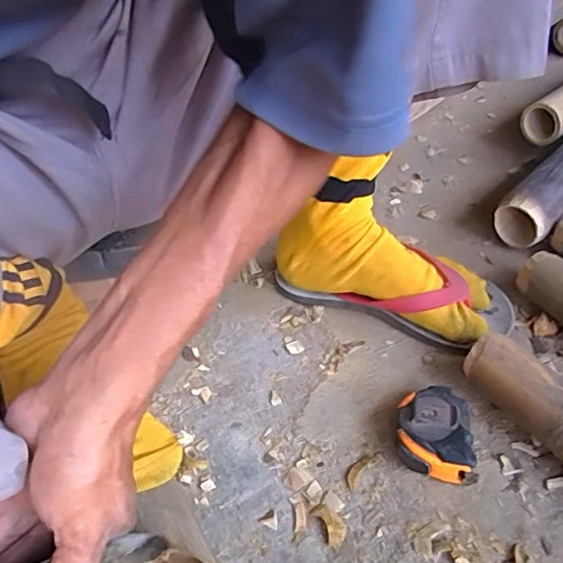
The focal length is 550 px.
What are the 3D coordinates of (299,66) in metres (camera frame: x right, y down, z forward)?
(0.010, -0.101, 0.266)

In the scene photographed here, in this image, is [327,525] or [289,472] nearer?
[327,525]

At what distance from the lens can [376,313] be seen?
20.83 inches

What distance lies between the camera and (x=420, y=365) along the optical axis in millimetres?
486

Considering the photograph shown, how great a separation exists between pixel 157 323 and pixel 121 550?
0.423 feet

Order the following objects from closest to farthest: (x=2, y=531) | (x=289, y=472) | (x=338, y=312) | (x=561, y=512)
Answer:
(x=2, y=531), (x=561, y=512), (x=289, y=472), (x=338, y=312)

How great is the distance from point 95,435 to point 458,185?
1.769 ft

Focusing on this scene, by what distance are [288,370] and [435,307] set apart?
0.145 meters

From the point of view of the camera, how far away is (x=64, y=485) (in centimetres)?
25.2

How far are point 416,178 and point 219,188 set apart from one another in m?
0.449

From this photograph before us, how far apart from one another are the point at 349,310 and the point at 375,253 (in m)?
0.074

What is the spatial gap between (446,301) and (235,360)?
0.203 meters

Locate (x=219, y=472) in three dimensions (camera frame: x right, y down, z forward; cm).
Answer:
(-4.7, 15.2, 44.1)

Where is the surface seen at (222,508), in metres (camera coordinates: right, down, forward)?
(-0.043, 0.173, 0.423)

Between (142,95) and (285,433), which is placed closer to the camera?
(142,95)

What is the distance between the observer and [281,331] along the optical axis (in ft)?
1.759

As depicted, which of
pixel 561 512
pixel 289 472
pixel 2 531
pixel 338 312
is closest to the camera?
pixel 2 531

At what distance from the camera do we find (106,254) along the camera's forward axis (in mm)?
568

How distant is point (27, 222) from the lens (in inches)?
13.47

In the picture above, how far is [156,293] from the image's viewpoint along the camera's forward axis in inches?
11.03

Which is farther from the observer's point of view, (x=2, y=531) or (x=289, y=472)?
(x=289, y=472)

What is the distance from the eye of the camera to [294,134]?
0.281m

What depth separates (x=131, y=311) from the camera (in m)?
0.279
